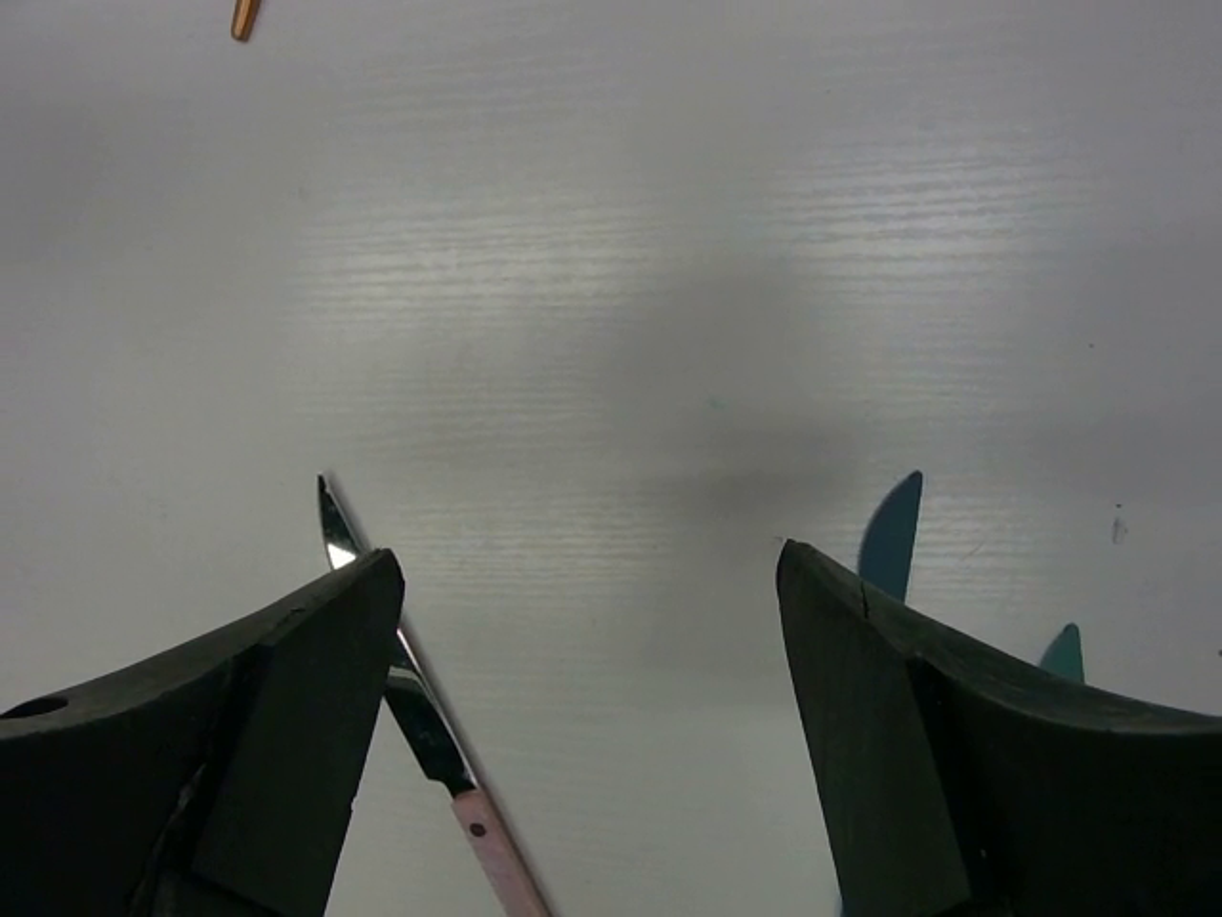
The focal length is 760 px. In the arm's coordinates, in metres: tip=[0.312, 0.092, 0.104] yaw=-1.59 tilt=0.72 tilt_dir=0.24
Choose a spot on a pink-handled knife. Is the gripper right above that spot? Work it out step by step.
Pink-handled knife: at (417, 707)
Where the gripper would land: (656, 482)
Error right in the picture ~ -0.082 m
Error up in the picture ~ -0.083 m
Picture right, in the arm's axes = (cos(yaw), sin(yaw)) = (cos(-1.59), sin(-1.59)) = (-0.019, -1.000)
Picture up, in the arm's axes = (-sin(yaw), cos(yaw)) = (1.000, -0.019)
Move = error right * picture right + error up * picture up = -0.082 * (-0.019, -1.000) + (-0.083) * (1.000, -0.019) = (-0.081, 0.084) m
Target = tip + move = (0.312, 0.092) + (-0.081, 0.084) = (0.231, 0.176) m
Length of the move = sqrt((-0.081)**2 + 0.084**2) = 0.117 m
Lined up (within 0.02 m)? 0.117 >= 0.02, so no
